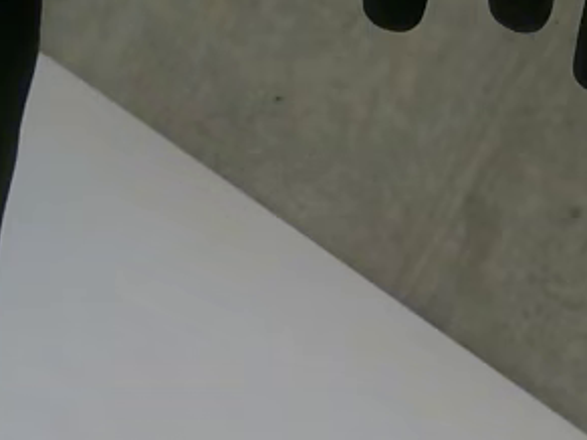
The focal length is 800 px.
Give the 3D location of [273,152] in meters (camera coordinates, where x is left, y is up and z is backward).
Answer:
(0.018, 0.065, -0.806)

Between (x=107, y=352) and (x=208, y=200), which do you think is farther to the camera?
(x=208, y=200)

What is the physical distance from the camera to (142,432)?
0.384m

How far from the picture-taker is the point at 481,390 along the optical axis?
2.037ft

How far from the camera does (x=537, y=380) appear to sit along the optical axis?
66.0 centimetres

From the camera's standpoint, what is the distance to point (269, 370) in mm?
495

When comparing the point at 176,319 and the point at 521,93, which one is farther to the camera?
the point at 521,93

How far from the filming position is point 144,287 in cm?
52.7

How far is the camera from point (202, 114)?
853 millimetres

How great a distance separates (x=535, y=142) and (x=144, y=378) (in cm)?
39.4

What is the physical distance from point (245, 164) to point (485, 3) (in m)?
0.285

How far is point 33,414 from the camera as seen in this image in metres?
0.366

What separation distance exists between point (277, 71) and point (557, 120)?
28.3cm

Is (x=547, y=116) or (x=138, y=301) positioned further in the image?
(x=547, y=116)

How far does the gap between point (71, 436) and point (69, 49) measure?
679 millimetres

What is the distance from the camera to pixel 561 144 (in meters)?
0.647

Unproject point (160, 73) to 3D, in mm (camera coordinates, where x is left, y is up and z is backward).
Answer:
(139, 153, -883)

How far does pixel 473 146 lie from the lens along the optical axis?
69.0 cm

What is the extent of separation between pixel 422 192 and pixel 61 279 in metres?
0.347

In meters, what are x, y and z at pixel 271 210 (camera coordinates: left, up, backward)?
(0.021, 0.008, -0.808)

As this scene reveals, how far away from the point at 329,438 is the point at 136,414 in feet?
0.383
